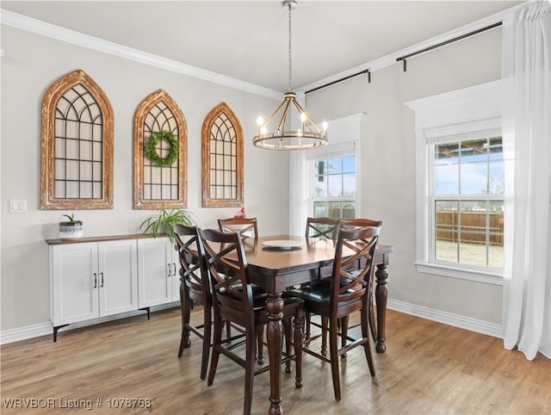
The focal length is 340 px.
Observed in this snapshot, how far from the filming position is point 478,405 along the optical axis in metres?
2.03

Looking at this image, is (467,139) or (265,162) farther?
(265,162)

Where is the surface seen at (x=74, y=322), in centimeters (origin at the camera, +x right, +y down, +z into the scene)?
(-181, 104, 308)

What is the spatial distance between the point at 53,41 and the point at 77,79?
0.37 metres

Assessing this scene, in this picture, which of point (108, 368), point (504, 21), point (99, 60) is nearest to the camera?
point (108, 368)

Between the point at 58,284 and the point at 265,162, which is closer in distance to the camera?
the point at 58,284

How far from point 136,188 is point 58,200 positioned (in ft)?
2.43

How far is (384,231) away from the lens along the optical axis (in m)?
3.95

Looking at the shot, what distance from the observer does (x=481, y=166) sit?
3252mm

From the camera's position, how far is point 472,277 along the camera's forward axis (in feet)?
10.6

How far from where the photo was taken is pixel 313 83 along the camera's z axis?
4.67 metres

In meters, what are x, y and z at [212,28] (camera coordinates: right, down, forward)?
(-0.60, -1.69, 3.22)

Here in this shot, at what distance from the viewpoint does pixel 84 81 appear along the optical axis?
3387mm

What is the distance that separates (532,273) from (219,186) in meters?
3.36

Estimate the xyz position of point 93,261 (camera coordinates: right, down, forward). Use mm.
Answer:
(-1687, 499, 3162)

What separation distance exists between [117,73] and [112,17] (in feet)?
2.20

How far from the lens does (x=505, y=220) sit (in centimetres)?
291

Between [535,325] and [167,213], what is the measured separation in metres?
3.61

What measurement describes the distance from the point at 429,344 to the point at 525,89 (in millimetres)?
2247

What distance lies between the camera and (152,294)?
3.52m

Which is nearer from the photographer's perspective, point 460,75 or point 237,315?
point 237,315

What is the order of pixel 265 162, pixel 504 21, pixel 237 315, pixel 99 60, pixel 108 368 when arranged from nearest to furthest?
pixel 237 315
pixel 108 368
pixel 504 21
pixel 99 60
pixel 265 162

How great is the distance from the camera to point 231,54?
377cm
